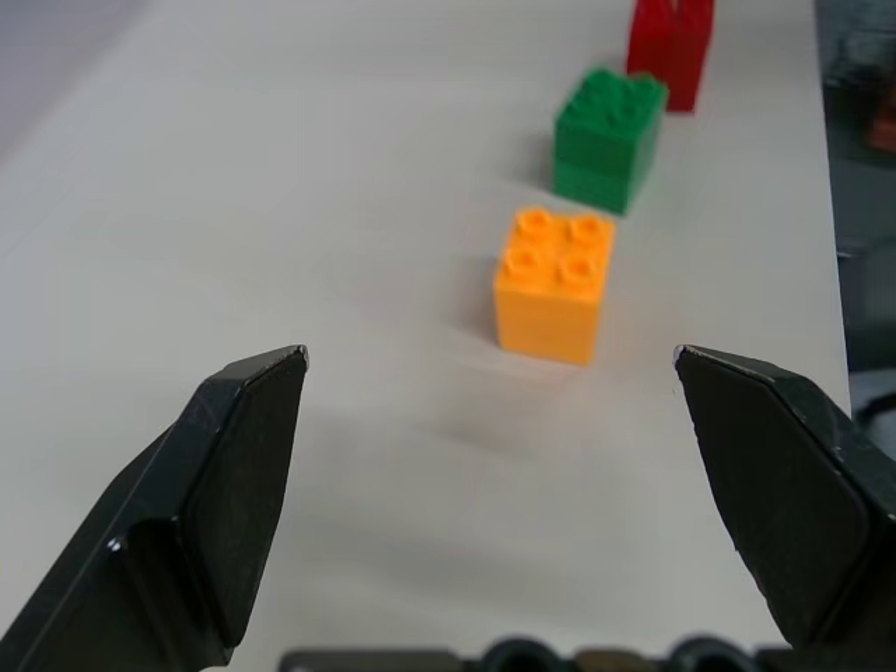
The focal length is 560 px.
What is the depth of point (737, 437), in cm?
8.4
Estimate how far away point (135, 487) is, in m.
0.062
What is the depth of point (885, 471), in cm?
6.3
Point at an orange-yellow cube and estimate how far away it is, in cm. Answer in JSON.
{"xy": [552, 272], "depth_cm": 15.5}
